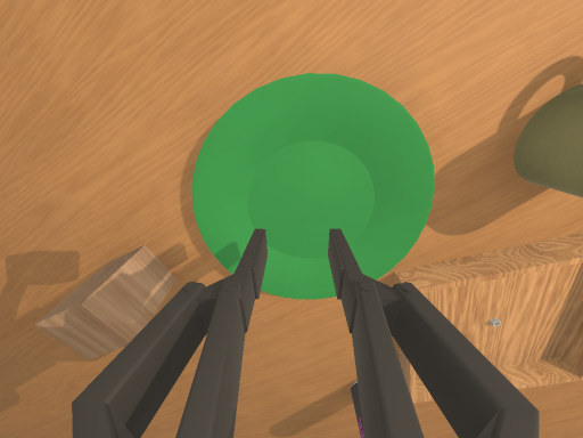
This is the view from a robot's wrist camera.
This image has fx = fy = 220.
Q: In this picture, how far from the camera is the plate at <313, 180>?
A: ~19.7 cm
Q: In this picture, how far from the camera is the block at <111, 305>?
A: ~17.9 cm
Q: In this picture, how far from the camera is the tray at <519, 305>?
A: ~27.3 cm
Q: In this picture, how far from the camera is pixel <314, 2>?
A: ~14.6 cm
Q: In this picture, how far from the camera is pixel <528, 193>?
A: ~20.9 cm
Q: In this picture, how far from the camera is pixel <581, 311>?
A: ~27.8 cm
